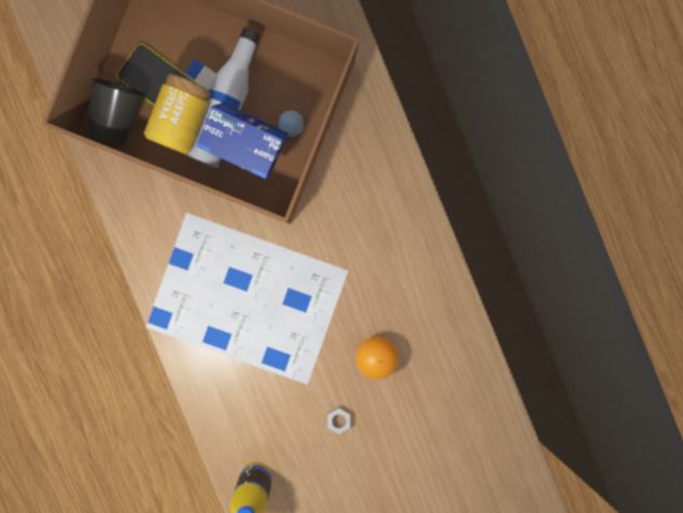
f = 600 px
**I want to know how far the jar near 177,113 is from the camera. In inches, please.**
36.0 inches

**What's the additional depth of the surface at 114,289 compared with the cup near 112,110? In inches, please.**
27.7 inches

**Distance, the surface at 201,248 to the jar near 177,113? In inches, please.**
9.4 inches

**i need the depth for the nut near 342,426
In inches, please.**
40.9 inches

